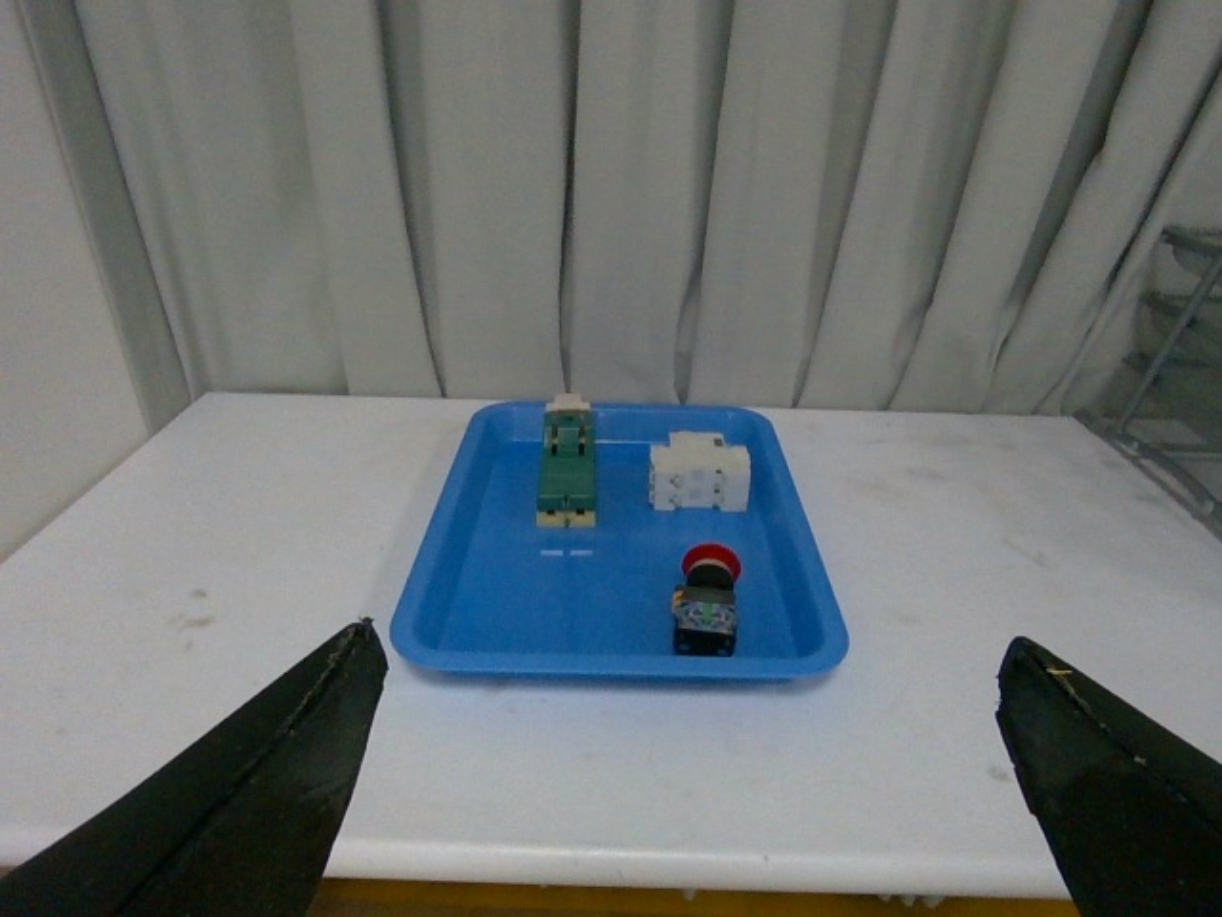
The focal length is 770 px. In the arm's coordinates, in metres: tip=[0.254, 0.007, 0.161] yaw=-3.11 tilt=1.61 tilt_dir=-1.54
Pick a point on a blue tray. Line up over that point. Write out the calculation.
Blue tray: at (497, 612)
Where the gripper would land: below the picture
Gap right in the picture ≈ -0.074 m
Gap up in the picture ≈ 0.314 m
Picture right, in the arm's axes = (cos(yaw), sin(yaw)) = (cos(-3.11), sin(-3.11)) = (-1.000, -0.032)
Picture up, in the arm's axes = (-sin(yaw), cos(yaw)) = (0.032, -1.000)
Move = gap right × picture right + gap up × picture up = -0.074 × (-1.000, -0.032) + 0.314 × (0.032, -1.000) = (0.084, -0.312) m
New position = tip + move = (0.254, 0.007) + (0.084, -0.312) = (0.338, -0.305) m
Length of the move = √(0.084² + (-0.312)²) = 0.323 m
Lined up before the move (within 0.02 m)? 0.323 ≥ 0.02, so no
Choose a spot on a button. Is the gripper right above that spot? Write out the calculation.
Button: at (705, 600)
Where the gripper would land: below the picture
Gap right in the picture ≈ 0.054 m
Gap up in the picture ≈ 0.283 m
Picture right, in the arm's axes = (cos(yaw), sin(yaw)) = (cos(-3.11), sin(-3.11)) = (-1.000, -0.032)
Picture up, in the arm's axes = (-sin(yaw), cos(yaw)) = (0.032, -1.000)
Move = gap right × picture right + gap up × picture up = 0.054 × (-1.000, -0.032) + 0.283 × (0.032, -1.000) = (-0.045, -0.285) m
New position = tip + move = (0.254, 0.007) + (-0.045, -0.285) = (0.209, -0.278) m
Length of the move = √((-0.045)² + (-0.285)²) = 0.289 m
Lined up (within 0.02 m)? 0.289 ≥ 0.02, so no
